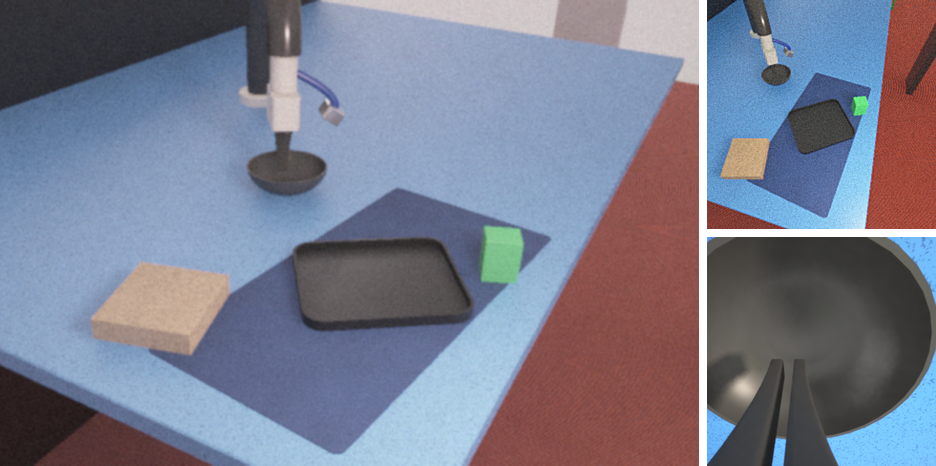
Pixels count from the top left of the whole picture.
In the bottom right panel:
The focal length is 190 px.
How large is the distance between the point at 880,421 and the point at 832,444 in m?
0.062

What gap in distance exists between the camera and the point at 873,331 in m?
0.127

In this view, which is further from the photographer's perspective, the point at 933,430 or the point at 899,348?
the point at 933,430

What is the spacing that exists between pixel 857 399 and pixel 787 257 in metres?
0.105

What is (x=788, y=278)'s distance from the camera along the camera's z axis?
0.355 ft

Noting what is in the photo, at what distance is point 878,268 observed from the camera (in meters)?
0.091

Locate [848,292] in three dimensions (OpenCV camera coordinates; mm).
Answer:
(16, -35, 115)

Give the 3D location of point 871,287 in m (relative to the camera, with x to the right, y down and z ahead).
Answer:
(0.027, -0.035, 0.105)

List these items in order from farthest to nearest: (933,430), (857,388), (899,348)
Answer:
(933,430) → (857,388) → (899,348)

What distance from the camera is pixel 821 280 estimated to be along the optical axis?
0.111 metres

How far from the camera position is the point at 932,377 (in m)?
0.170

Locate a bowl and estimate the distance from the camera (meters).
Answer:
[807, 314], 0.123 meters

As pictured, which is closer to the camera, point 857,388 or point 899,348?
point 899,348

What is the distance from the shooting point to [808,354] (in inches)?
5.56

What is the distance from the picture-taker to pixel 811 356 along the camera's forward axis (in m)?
0.143

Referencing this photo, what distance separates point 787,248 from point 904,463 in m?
0.284

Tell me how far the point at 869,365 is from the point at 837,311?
1.77 inches

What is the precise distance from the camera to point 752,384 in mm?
138
